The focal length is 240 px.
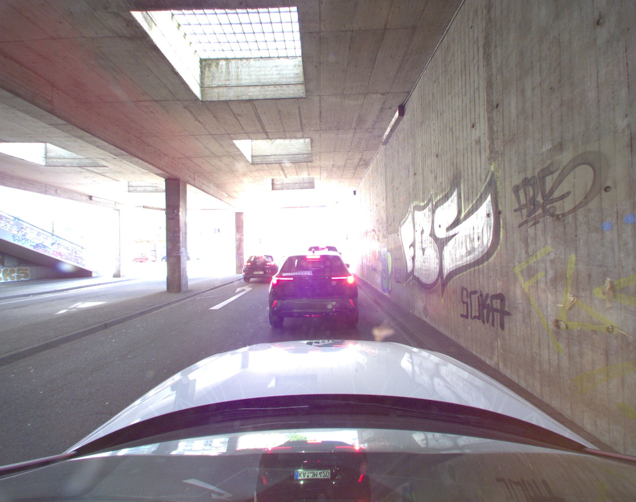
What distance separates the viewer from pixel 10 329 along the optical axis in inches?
178

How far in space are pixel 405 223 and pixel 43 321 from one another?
8.16 m

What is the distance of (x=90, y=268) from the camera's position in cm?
1543

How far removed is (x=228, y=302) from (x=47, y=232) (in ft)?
52.8

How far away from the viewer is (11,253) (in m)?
12.6

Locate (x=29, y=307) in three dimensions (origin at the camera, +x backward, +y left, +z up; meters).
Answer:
(-7.16, 8.80, -1.72)

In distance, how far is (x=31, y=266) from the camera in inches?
544

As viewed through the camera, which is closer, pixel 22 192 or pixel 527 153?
pixel 527 153

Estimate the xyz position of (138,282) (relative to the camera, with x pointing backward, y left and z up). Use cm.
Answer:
(-1319, 1023, -182)

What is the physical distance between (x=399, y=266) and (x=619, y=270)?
4.66 m

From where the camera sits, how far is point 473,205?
3.18 m

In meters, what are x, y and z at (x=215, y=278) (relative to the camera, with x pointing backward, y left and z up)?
(-12.96, 5.86, -1.55)

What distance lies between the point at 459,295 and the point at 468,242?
0.82 metres

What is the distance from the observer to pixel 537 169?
87.8 inches

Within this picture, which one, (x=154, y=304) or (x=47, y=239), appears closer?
(x=154, y=304)

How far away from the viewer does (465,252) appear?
338 cm

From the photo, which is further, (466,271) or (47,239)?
(47,239)

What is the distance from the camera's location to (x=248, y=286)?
1055 centimetres

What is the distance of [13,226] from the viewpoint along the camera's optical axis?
11589mm

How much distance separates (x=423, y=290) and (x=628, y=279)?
3263 mm

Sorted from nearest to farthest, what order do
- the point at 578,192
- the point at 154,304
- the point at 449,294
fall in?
the point at 578,192 < the point at 449,294 < the point at 154,304

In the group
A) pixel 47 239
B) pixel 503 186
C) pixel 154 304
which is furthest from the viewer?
pixel 47 239

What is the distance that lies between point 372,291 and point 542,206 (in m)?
6.41
